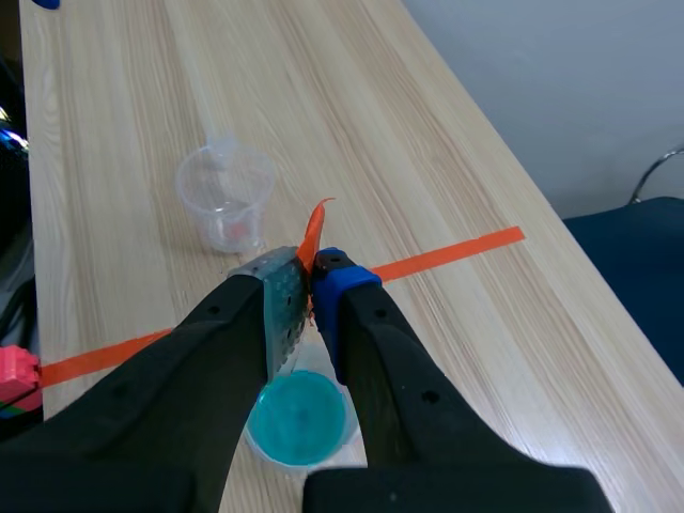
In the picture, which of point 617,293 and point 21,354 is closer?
point 21,354

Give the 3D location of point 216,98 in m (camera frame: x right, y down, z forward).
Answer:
(-0.180, -0.211, 0.565)

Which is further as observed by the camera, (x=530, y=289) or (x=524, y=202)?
(x=524, y=202)

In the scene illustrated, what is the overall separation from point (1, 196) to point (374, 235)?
3.886ft

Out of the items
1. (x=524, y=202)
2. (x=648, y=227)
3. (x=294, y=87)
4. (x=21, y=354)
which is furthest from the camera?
(x=648, y=227)

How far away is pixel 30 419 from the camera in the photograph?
401mm

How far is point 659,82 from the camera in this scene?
0.855 metres

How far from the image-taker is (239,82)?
58.5 centimetres

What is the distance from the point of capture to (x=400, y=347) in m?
0.078

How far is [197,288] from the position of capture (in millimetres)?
433

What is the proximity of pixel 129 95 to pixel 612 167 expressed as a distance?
43.02 inches

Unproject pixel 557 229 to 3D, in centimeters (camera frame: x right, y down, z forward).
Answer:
(26.4, -3.2, 52.6)

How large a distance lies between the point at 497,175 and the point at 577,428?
0.316 metres

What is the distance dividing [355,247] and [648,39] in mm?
763

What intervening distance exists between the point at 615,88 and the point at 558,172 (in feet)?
0.858

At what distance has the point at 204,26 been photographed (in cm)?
63.7

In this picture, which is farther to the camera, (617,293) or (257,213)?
(617,293)

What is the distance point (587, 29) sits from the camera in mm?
800

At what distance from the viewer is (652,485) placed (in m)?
0.389

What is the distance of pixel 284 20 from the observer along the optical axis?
663 millimetres

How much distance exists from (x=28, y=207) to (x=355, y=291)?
59.18 inches

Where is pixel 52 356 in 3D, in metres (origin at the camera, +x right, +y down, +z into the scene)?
(-0.275, 0.095, 0.384)

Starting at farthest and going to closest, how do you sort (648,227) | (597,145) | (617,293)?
(597,145) → (648,227) → (617,293)
